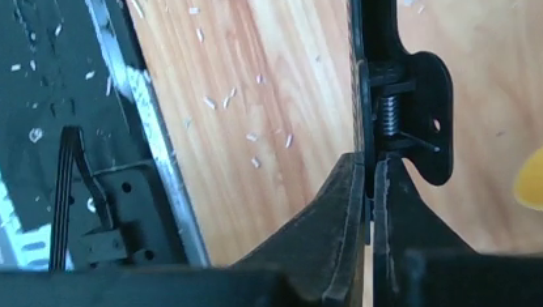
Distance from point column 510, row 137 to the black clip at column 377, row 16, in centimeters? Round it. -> 15 centimeters
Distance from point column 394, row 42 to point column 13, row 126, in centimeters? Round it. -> 29 centimeters
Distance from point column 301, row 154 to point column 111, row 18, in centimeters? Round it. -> 13 centimeters
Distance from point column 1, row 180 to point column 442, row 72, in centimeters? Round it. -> 32 centimeters
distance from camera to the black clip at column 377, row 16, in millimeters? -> Roughly 134 millimeters.
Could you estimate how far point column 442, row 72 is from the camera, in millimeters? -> Close to 129 millimeters.
